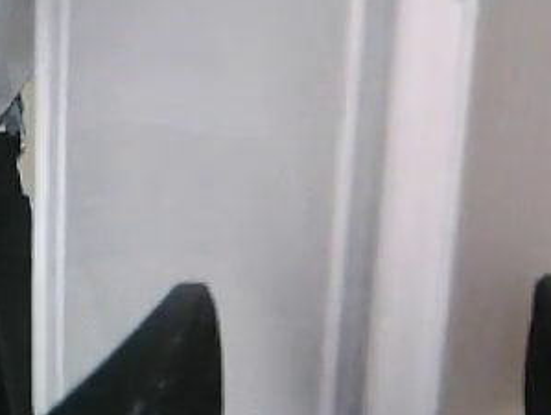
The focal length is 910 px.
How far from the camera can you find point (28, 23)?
12.08 inches

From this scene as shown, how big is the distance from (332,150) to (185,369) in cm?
3.3

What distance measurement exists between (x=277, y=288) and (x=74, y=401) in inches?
1.81

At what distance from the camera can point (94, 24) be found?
0.184m

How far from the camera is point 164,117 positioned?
0.161 m

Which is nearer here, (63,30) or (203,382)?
(203,382)

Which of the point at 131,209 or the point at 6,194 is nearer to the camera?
the point at 131,209

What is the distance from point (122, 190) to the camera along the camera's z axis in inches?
7.12

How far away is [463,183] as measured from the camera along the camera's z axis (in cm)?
11.0

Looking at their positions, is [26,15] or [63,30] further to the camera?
[26,15]

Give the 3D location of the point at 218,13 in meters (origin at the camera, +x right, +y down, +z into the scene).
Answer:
(-0.009, -0.030, 0.140)

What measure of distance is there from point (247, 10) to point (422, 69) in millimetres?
38

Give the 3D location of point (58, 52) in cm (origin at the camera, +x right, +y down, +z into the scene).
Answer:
(-4.7, -3.4, 20.2)

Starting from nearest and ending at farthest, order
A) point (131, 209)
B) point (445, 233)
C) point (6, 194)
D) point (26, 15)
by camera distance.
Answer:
1. point (445, 233)
2. point (131, 209)
3. point (26, 15)
4. point (6, 194)

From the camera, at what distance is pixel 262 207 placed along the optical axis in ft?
0.442

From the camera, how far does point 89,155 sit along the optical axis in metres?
0.194

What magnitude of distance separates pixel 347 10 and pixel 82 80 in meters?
0.095

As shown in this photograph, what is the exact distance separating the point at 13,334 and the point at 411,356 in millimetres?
267

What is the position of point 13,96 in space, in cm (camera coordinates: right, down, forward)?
(-10.1, -4.4, 36.5)

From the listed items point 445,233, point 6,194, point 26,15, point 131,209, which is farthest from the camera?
point 6,194

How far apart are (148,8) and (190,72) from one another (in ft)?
0.066

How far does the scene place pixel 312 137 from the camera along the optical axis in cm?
12.1

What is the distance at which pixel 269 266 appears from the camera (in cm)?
13.5
